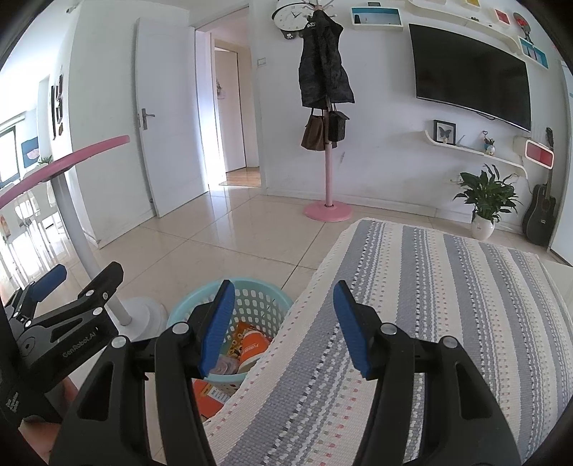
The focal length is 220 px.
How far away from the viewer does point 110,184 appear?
1.361 metres

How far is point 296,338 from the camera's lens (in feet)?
0.945

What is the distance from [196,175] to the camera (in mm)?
2197

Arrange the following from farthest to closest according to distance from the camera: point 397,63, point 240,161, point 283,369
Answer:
point 240,161 → point 397,63 → point 283,369

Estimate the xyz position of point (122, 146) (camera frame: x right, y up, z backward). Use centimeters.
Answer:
(-137.8, 72.4, -137.7)

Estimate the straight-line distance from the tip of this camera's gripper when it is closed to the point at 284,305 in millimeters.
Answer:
337

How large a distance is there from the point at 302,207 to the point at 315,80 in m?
0.991

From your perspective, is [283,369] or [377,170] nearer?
[283,369]

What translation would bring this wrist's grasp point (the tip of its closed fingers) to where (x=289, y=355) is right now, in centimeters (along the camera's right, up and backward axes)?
(0.3, -12.7, -13.3)

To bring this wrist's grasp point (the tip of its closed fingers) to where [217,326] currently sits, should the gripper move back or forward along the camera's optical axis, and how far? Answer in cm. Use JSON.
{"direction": "back", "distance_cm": 4.0}

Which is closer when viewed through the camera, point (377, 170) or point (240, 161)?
point (377, 170)

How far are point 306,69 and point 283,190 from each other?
1129 mm

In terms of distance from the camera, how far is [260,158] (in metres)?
1.951

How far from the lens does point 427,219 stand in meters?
1.466

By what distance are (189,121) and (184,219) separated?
1.072 meters

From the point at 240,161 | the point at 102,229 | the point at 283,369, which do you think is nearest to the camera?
the point at 283,369

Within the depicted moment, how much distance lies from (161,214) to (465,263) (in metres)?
2.186

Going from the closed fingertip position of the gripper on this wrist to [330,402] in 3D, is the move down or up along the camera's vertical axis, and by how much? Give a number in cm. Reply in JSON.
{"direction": "down", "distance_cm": 15.9}

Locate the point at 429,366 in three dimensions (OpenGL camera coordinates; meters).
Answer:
(0.056, -0.051, -0.060)

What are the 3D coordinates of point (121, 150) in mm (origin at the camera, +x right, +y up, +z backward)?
(-1383, 693, -1381)

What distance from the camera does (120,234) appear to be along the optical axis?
152.8cm

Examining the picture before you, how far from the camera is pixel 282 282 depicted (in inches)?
39.14

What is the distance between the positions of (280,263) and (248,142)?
2.808 meters

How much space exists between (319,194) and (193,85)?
1.788 metres

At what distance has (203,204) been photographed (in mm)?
2026

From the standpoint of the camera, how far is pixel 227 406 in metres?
0.198

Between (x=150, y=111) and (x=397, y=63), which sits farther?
(x=150, y=111)
